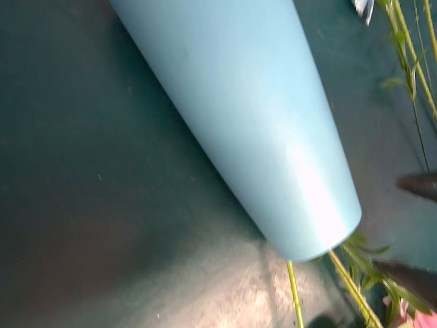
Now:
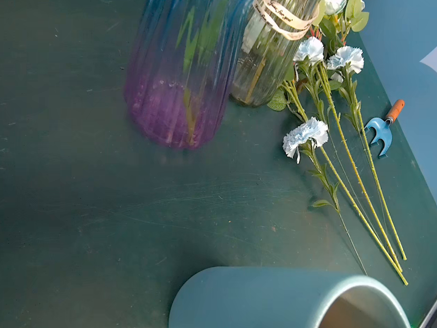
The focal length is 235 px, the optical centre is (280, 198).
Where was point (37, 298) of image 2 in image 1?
[11, 115]
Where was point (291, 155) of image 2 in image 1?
[361, 6]
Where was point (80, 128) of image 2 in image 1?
out of view
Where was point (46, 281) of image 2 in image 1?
[24, 95]
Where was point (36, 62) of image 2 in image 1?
out of view
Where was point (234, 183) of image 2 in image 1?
hidden
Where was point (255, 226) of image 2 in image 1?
hidden
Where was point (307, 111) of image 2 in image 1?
out of view
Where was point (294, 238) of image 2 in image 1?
[357, 123]
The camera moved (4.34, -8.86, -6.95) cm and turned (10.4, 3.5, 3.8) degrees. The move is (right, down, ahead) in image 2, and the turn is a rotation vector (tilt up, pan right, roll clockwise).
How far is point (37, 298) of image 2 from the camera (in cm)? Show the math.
In image 1: (11, 115)
Lens distortion: small, but non-square pixels can throw off triangulation
Depth ≈ 19.8 cm
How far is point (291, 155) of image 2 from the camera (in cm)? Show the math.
In image 1: (361, 6)
Lens distortion: small, but non-square pixels can throw off triangulation
Depth ≈ 37.0 cm
